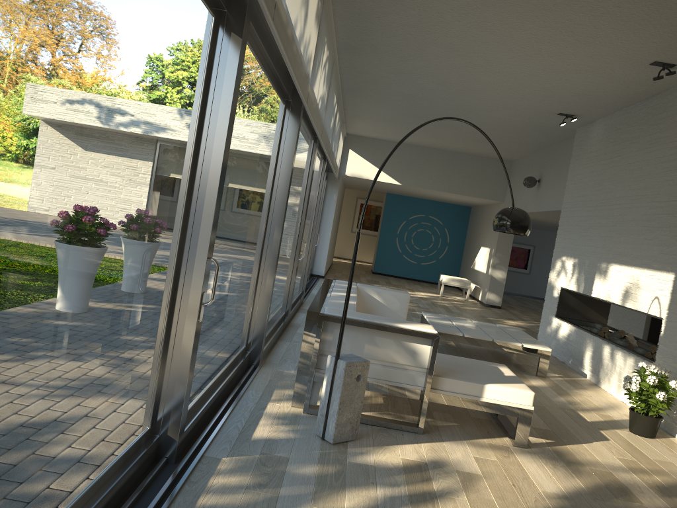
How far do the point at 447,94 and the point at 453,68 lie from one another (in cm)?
116

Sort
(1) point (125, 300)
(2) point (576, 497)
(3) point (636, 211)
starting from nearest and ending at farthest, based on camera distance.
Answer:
(1) point (125, 300)
(2) point (576, 497)
(3) point (636, 211)

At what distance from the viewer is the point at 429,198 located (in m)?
15.1

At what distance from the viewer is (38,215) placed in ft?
4.82

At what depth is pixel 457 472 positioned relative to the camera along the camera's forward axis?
3.21m

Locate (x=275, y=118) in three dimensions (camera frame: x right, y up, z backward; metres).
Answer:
(-0.45, 0.92, -4.20)

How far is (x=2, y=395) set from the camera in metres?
1.45

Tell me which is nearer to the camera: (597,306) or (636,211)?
(636,211)

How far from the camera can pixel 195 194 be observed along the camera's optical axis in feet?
8.91

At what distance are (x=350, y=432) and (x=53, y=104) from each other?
8.25ft

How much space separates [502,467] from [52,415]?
257cm

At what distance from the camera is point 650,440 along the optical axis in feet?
14.6

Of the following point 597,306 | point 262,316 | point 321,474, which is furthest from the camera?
point 597,306

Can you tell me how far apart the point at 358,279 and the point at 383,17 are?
8.78 metres

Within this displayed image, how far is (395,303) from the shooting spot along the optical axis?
5766mm

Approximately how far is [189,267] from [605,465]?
2.89 metres

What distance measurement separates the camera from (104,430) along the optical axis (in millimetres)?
2170

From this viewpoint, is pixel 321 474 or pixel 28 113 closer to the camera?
pixel 28 113

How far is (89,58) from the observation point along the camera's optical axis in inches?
62.5

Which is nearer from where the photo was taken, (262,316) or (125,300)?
(125,300)

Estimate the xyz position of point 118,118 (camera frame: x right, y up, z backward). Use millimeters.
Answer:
(-688, 398, -1829)

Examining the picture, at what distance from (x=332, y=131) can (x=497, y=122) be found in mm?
2454

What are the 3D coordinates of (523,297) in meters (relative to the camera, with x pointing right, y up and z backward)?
(5.19, -1.43, -16.47)
